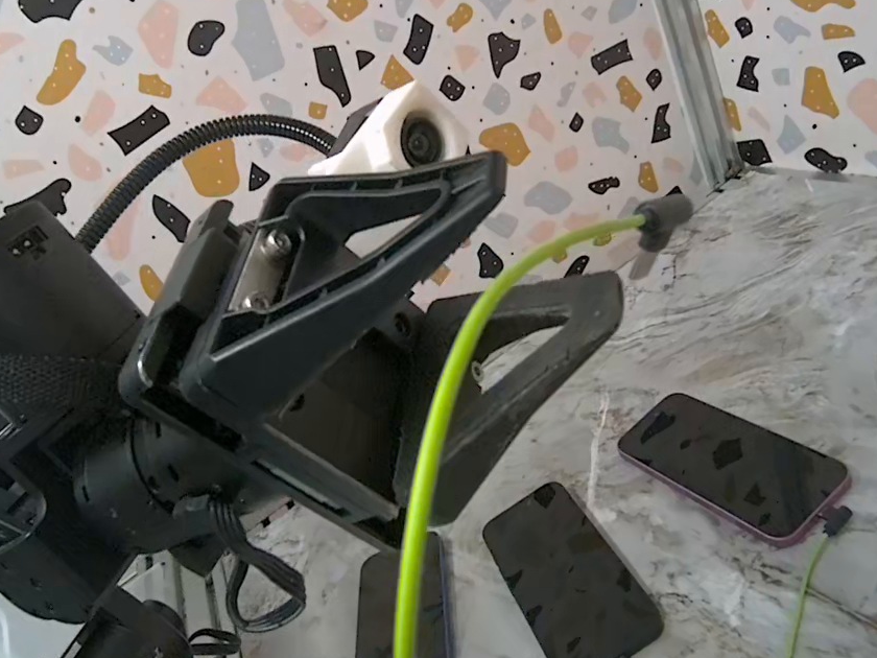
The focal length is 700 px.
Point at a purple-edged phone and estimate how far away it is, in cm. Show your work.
Pixel: (766, 483)
Opposite edges: (640, 420), (827, 513)
Apparent size = sqrt((827 - 640)^2 + (513 - 420)^2) = 209 px
True size: about 14.4 cm
Depth = focal length * true size / apparent size = 700 * 14.4 / 209 = 48.2 cm
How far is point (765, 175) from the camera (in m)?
0.788
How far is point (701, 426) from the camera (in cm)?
51.5
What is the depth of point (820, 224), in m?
0.666
